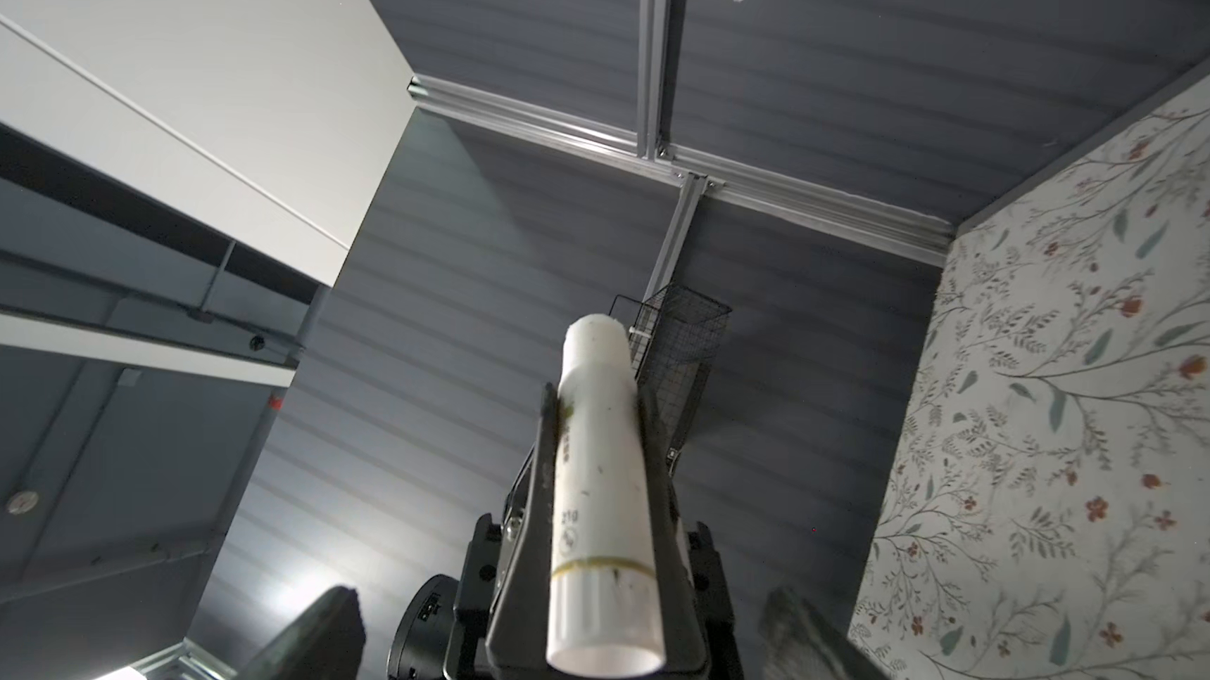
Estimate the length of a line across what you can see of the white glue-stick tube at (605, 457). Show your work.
Actual span ~ 9.3 cm
Opposite edges: (605, 316), (605, 678)
Apparent span = 678 - 316 = 362 px
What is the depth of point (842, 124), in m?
0.613
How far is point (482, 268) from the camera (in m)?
0.829
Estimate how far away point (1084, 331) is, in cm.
39.7
